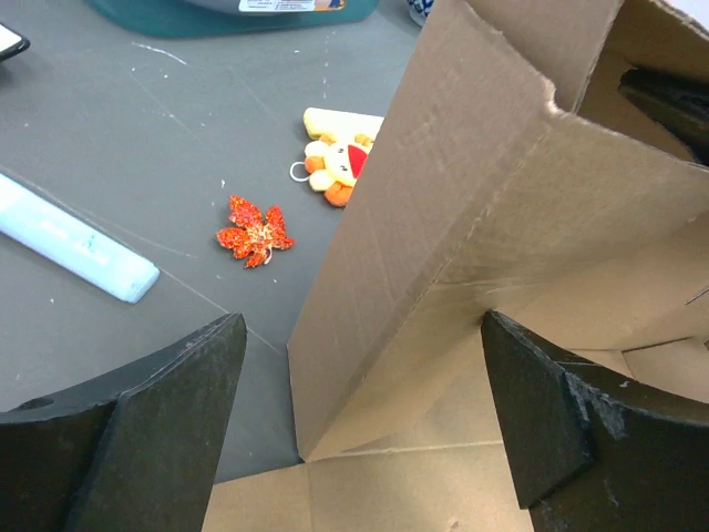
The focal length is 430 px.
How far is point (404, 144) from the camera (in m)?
0.127
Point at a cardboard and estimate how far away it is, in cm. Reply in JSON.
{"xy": [515, 177], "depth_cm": 8.6}
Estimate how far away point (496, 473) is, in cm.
23.5
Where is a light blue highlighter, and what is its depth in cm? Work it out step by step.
Location: (30, 221)
Endpoints: (56, 263), (81, 222)
Size in the image = √((81 - 56)² + (263 - 222)²) = 48 px
Real size ≈ 2.2 cm
Distance from the camera = focal length × real size / size in the image = 430 × 2.2 / 48 = 19.7 cm
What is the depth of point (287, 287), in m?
0.253
